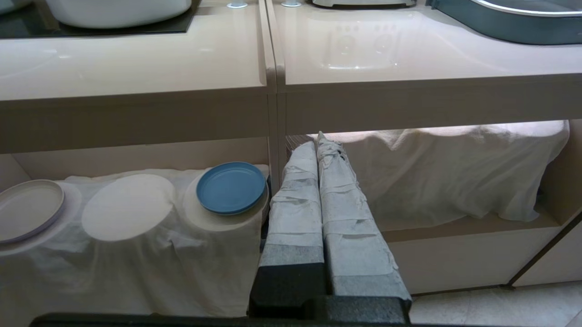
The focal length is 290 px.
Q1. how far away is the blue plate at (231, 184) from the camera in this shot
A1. 33.3 in

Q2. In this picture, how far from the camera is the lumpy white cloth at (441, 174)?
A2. 30.7 in

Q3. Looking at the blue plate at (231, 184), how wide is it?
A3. 7.7 in

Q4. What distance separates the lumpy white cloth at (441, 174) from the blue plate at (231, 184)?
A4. 22.8 in

